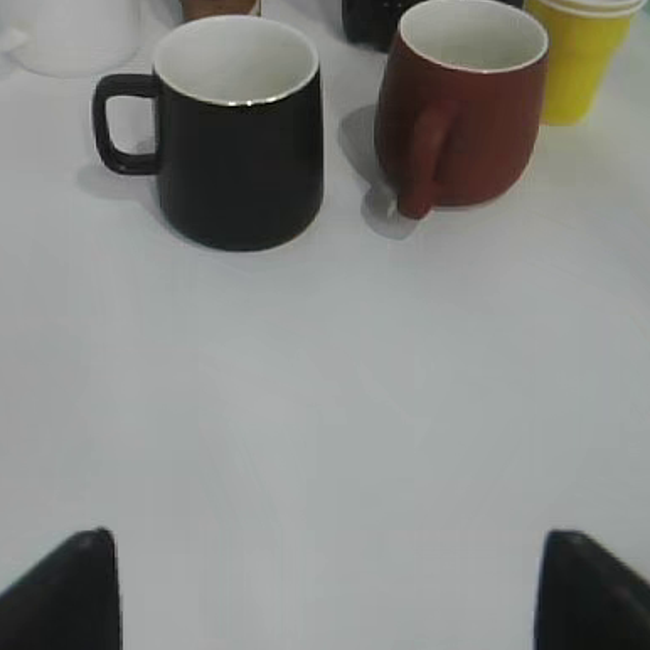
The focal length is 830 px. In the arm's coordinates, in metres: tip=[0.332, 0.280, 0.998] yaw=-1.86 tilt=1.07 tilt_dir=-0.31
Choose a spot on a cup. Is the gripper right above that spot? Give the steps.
Cup: at (233, 83)
Spot straight below the gripper: below the picture
Gap right in the picture ≈ -0.040 m
Gap up in the picture ≈ 0.349 m
Picture right, in the arm's axes = (cos(yaw), sin(yaw)) = (cos(-1.86), sin(-1.86)) = (-0.285, -0.958)
Picture up, in the arm's axes = (-sin(yaw), cos(yaw)) = (0.958, -0.285)
Move = gap right * picture right + gap up * picture up = -0.040 * (-0.285, -0.958) + 0.349 * (0.958, -0.285) = (0.346, -0.061) m
Target = tip + move = (0.332, 0.280) + (0.346, -0.061) = (0.678, 0.219) m
Distance to move = sqrt(0.346^2 + (-0.061)^2) = 0.351 m
Lined up (within 0.02 m)? 0.351 >= 0.02, so no
